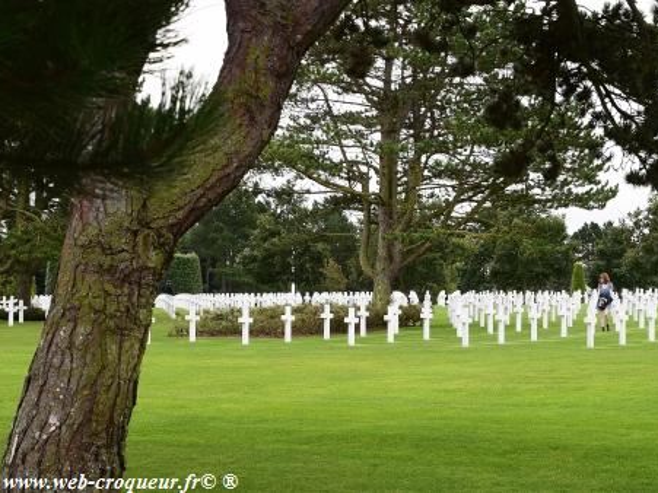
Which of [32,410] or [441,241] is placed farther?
[441,241]

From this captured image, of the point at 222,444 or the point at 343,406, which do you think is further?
the point at 343,406

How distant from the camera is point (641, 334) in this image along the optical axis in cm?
2730

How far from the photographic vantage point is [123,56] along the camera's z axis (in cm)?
343

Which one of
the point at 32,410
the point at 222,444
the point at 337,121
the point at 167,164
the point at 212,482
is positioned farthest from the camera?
the point at 337,121

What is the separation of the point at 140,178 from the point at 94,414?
2.45 m

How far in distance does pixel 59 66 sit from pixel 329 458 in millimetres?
5941

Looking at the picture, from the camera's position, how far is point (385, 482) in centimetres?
798

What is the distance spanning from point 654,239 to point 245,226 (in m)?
27.7

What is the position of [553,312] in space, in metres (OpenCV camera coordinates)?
(7.23, 2.14, 38.63)

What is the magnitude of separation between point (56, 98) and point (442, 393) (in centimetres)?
1107

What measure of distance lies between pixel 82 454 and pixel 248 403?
23.6 feet

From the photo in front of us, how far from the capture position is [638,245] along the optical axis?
6612cm

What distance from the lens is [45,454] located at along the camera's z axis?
5.78 metres

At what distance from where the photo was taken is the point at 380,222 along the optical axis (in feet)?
114

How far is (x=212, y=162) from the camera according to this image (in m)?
6.02

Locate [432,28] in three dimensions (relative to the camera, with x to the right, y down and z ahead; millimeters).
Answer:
(1070, -2252, 12398)

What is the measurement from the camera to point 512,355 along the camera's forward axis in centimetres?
2065

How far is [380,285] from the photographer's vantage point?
34802 mm

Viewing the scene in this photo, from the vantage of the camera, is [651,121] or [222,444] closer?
[222,444]

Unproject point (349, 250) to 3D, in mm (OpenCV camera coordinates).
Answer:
(1163, 207, 68368)

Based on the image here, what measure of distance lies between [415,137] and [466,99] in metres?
2.35

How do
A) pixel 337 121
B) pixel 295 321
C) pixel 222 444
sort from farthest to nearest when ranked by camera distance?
pixel 337 121 → pixel 295 321 → pixel 222 444
